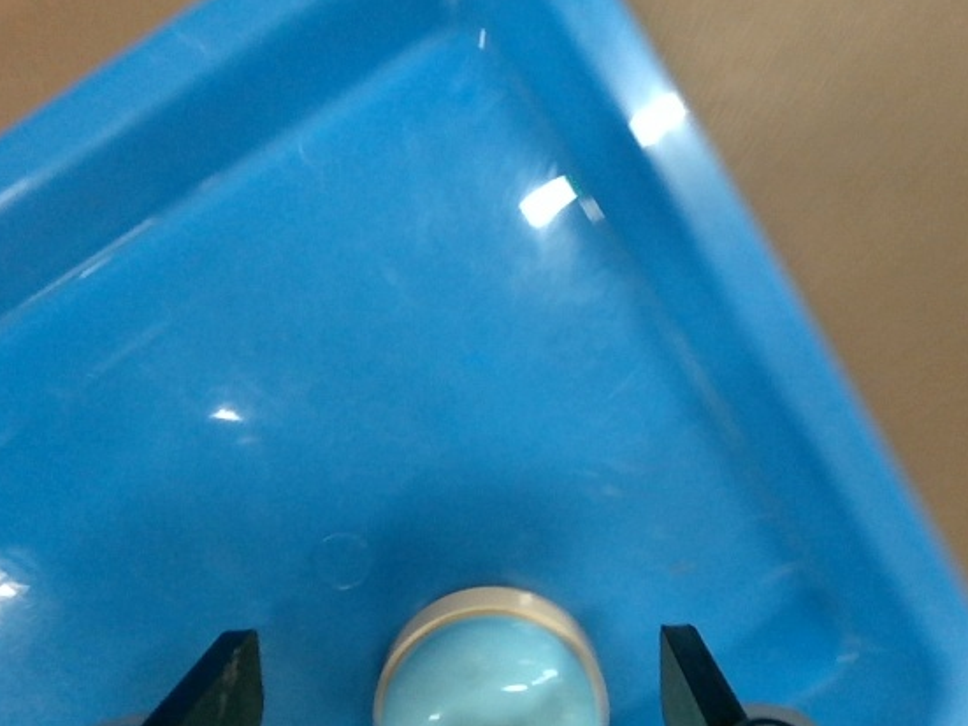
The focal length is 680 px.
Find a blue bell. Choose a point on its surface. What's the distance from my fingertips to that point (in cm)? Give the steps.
Where the fingertips would meet: at (459, 640), depth ≈ 16.4 cm
Blue bell: at (492, 716), depth ≈ 16.9 cm
Forward = object depth - fingertip depth = 16.9 - 16.4 = 0.5 cm
Right of the fingertips ≈ 0.8 cm
Down from the fingertips ≈ 2.1 cm
Distance = √(forward² + right² + down²) = √(0.5² + 0.8² + 2.1²) = 2.3 cm
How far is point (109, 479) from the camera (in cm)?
19.5
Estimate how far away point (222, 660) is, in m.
0.132
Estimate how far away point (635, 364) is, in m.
0.196
